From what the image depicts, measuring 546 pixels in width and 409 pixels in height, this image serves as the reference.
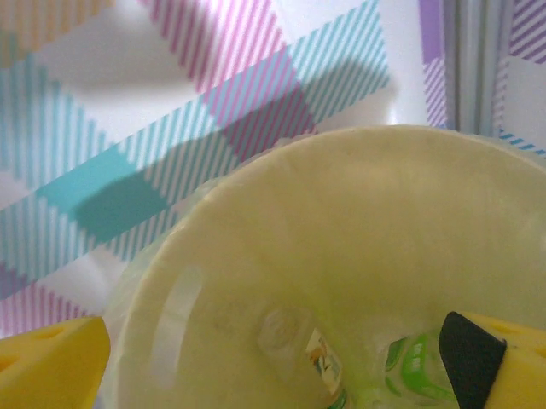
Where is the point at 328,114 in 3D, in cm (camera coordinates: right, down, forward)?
(6.2, -9.4, 34.6)

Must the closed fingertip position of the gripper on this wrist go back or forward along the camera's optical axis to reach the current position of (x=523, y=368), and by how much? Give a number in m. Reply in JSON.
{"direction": "back", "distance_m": 0.029}

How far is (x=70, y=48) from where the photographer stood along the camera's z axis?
0.244m

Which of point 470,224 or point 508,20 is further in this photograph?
point 508,20

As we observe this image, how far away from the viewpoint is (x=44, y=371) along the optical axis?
6.9 cm

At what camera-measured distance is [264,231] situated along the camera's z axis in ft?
0.915

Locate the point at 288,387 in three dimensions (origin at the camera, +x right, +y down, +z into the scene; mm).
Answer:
(17, 159, 292)

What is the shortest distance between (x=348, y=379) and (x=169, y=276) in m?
0.242

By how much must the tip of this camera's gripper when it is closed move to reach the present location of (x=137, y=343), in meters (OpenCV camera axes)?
(-0.079, 0.046, 0.103)

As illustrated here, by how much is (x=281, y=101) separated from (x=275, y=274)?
0.538 feet

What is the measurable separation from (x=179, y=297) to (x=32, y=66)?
7.90 inches

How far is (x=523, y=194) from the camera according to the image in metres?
0.198

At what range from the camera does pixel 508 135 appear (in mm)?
366

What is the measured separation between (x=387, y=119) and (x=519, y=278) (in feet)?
0.679

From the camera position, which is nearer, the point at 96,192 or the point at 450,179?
the point at 450,179

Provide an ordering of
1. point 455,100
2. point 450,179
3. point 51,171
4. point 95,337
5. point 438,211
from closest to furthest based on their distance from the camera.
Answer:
1. point 95,337
2. point 450,179
3. point 438,211
4. point 51,171
5. point 455,100

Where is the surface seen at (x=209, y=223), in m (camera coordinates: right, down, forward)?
(-0.043, 0.013, 0.244)

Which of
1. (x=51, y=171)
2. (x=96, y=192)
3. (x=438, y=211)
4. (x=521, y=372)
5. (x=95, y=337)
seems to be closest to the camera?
(x=521, y=372)

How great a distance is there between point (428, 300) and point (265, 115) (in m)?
0.236

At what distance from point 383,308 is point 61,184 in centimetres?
33.6

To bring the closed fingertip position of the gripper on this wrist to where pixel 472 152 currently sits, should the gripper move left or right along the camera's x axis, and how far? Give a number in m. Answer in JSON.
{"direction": "right", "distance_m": 0.127}

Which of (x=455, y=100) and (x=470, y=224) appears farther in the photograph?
(x=455, y=100)

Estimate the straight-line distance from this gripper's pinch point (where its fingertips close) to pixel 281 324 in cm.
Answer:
22.5

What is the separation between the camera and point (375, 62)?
1.067ft

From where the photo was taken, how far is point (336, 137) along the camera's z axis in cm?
25.0

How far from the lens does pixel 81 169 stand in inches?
11.92

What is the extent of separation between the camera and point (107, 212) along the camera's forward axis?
1.108 ft
